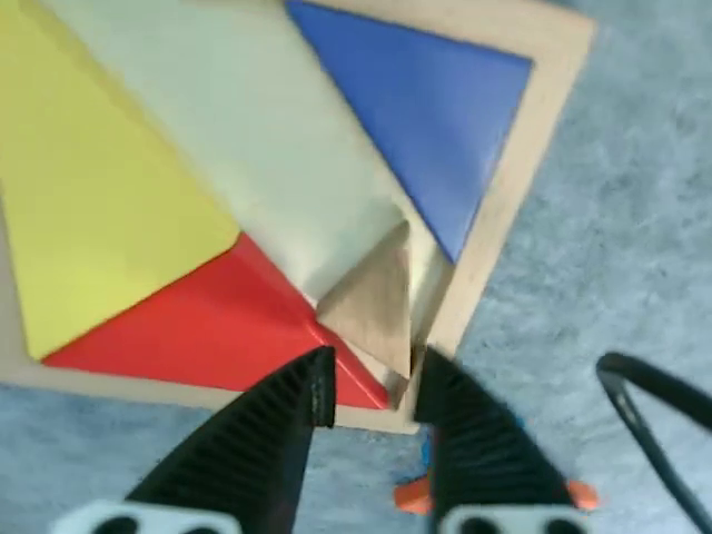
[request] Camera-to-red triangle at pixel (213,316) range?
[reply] ~12.7 cm
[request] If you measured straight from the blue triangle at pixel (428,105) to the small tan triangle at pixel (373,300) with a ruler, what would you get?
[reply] ~4.8 cm
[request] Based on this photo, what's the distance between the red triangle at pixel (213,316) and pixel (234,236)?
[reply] ~2.3 cm
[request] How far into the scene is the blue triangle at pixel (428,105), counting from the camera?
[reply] ~10.2 cm
